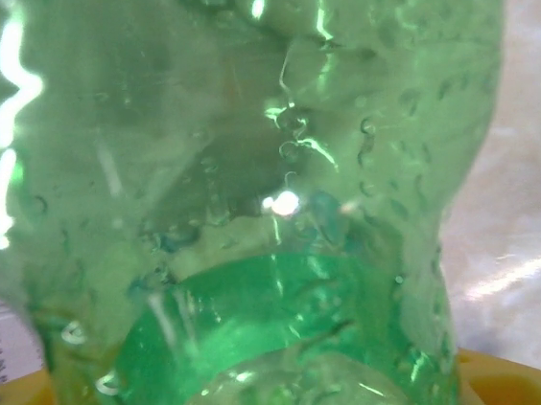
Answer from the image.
Q: So is the spot at (457, 213) further from the camera than 400 mm, would you say?
A: No
Q: Tell me the distance from the viewpoint to the spot at (517, 198).
A: 253 mm
Q: Find the depth of the spot at (462, 398).
A: 64 mm
Q: What is the depth value of the spot at (457, 227)?
A: 282 mm
Q: Depth estimate for the spot at (498, 314), please.
A: 265 mm
Q: Estimate the camera's range to the spot at (518, 125).
A: 251 mm
Q: Depth reading at the spot at (528, 130)?
A: 247 mm
